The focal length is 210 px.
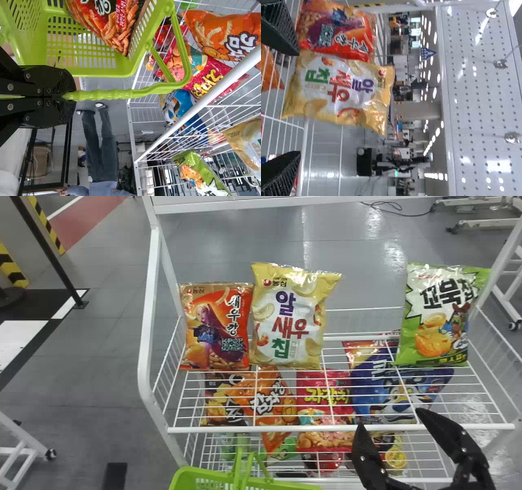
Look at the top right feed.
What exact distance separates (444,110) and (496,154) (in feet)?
0.473

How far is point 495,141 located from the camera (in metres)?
0.461

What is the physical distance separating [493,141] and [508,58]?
0.204 metres

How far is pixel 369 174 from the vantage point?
3.968m

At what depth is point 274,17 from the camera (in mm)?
125

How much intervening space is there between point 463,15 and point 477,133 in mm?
307

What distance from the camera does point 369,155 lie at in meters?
4.047

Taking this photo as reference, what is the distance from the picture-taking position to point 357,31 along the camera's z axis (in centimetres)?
52.8

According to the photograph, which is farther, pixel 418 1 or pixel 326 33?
pixel 418 1

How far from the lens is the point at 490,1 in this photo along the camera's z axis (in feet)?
1.845

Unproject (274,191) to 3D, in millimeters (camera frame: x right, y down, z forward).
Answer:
(-64, 51, 108)

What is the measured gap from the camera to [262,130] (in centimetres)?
56.5

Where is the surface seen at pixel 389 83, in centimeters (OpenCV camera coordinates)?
(-0.6, -3.4, 49.7)

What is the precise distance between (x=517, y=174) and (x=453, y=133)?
15.0 centimetres

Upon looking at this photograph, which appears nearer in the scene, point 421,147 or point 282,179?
point 282,179

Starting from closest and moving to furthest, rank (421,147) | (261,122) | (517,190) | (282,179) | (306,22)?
(282,179) → (517,190) → (306,22) → (261,122) → (421,147)

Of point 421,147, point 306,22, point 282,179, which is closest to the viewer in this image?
point 282,179

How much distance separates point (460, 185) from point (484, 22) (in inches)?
15.95

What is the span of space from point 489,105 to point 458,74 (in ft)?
0.330

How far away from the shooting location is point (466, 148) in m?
0.461

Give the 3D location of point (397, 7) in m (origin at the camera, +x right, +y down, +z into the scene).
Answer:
(0.016, -0.257, 0.591)

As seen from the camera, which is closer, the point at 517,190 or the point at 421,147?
the point at 517,190

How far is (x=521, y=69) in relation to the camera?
49.9cm
